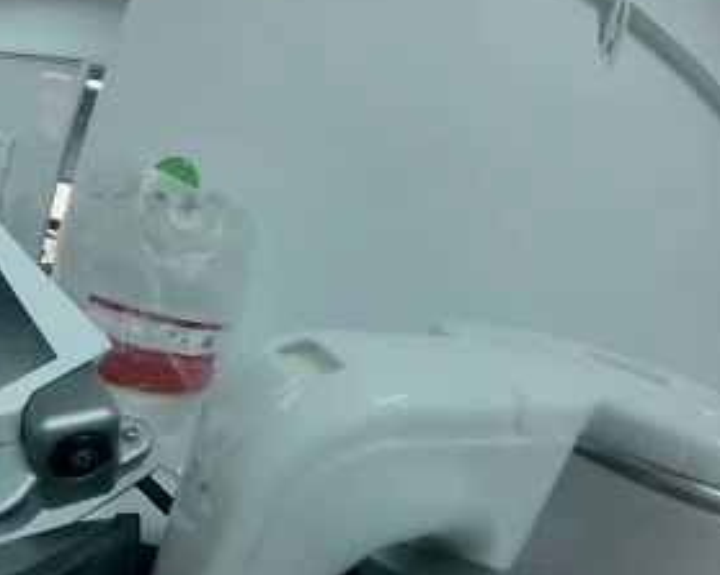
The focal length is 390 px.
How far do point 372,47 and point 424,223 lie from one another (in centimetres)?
35.4

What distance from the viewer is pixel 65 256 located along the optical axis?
40.0 centimetres

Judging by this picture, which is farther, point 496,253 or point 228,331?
point 496,253

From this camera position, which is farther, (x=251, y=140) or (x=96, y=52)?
(x=96, y=52)

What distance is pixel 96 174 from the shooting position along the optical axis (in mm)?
397

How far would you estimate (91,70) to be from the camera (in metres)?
2.196

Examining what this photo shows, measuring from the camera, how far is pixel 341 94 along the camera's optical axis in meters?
0.731

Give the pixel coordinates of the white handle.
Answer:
[329, 447]

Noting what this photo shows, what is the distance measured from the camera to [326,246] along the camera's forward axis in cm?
73.2

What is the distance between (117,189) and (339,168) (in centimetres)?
43.3

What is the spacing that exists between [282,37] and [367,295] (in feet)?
1.706

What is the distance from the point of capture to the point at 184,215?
1.368 feet

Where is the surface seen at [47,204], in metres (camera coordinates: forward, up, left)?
(2.259, 0.703, 2.248)

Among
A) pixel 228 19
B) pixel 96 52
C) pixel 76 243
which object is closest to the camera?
pixel 76 243

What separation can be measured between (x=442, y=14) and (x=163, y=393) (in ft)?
2.897

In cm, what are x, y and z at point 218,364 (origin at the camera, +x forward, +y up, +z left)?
(50.9, -10.8, 19.2)

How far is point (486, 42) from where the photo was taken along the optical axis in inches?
30.78

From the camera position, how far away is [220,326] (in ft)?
1.596
